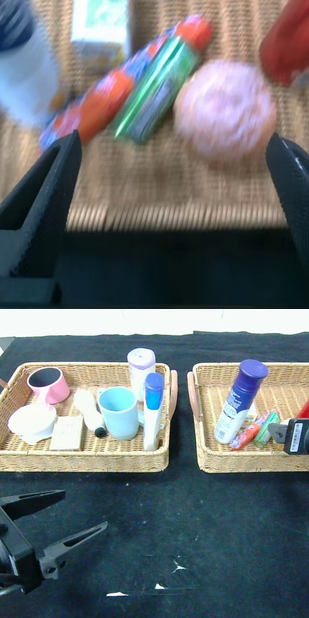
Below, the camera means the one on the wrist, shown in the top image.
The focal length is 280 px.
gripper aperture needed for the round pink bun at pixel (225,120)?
approximately 6.9 cm
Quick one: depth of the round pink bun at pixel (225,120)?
approximately 17.9 cm
